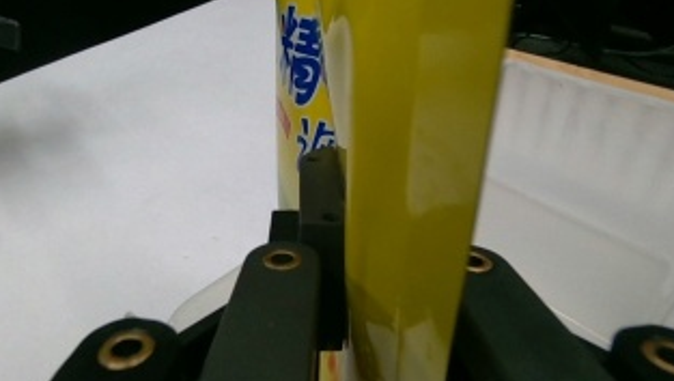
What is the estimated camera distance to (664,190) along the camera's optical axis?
0.765 ft

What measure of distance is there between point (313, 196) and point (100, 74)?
1.641ft

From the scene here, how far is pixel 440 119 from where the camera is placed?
4.7cm

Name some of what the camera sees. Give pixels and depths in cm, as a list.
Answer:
- pouch (414,128): 4.9 cm
- tray (629,203): 24.8 cm

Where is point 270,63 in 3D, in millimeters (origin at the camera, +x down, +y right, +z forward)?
(-134, -71, 485)

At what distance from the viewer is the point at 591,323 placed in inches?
9.22

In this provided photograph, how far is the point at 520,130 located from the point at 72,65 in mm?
500

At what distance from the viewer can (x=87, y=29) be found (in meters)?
0.904

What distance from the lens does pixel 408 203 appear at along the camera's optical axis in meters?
0.053

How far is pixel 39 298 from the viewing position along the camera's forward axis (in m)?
0.273

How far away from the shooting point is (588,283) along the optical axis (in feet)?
0.728

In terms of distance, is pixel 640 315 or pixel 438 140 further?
pixel 640 315

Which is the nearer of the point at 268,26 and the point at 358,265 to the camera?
the point at 358,265

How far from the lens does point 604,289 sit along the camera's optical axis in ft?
0.714

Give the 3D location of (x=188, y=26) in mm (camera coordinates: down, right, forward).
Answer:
(-213, -193, 589)

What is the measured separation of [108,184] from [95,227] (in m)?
0.049

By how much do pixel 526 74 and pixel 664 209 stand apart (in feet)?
0.308

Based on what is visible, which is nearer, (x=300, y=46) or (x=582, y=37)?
(x=300, y=46)
